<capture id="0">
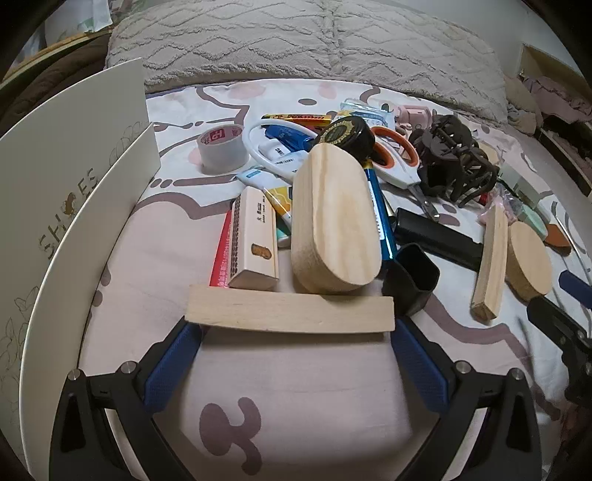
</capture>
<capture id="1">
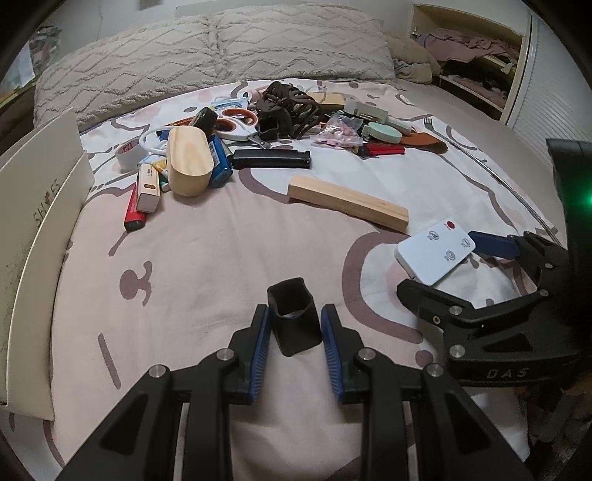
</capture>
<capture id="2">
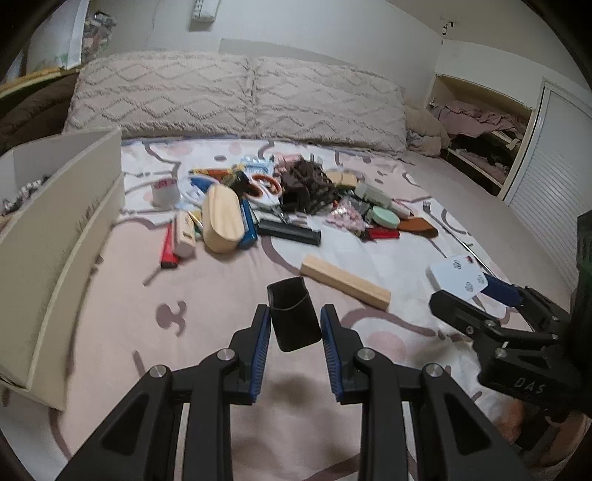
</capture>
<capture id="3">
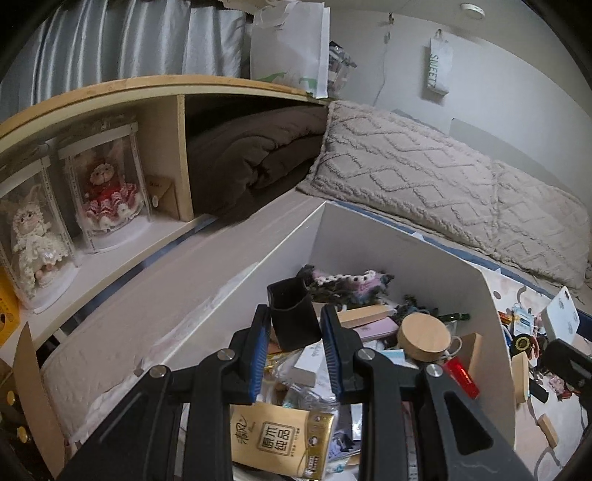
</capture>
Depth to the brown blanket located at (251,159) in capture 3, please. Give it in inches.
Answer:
It's 15.7 inches away.
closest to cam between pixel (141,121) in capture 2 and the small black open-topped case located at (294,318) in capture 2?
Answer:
The nearer one is the small black open-topped case located at (294,318) in capture 2.
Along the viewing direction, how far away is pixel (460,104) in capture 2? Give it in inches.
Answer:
Looks like 37.1 inches.
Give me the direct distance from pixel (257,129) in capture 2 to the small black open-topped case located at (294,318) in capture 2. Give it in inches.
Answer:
roughly 27.0 inches
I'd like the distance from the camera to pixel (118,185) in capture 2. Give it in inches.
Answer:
Its depth is about 9.3 inches.
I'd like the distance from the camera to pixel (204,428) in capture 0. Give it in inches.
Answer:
The camera is 2.8 inches from pixel (204,428) in capture 0.
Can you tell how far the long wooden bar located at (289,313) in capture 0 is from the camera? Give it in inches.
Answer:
That's 3.7 inches.
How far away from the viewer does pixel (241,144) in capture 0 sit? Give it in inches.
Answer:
6.7 inches from the camera.
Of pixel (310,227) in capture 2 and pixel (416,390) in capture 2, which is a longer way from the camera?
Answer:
Pixel (310,227) in capture 2, it's more distant.
